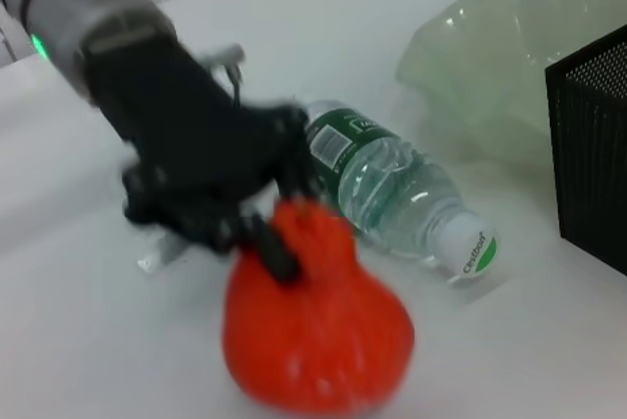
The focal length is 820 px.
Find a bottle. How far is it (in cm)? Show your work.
Location: (394, 194)
Endpoints: (363, 234), (423, 154)
Span in the image = √((423 - 363)² + (234 - 154)²) = 100 px
Real span ≈ 5.8 cm
Distance = focal length · real span / span in the image = 820 · 5.8 / 100 = 47.6 cm
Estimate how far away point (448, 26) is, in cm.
61.2
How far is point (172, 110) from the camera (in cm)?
38.3
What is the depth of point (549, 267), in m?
0.454
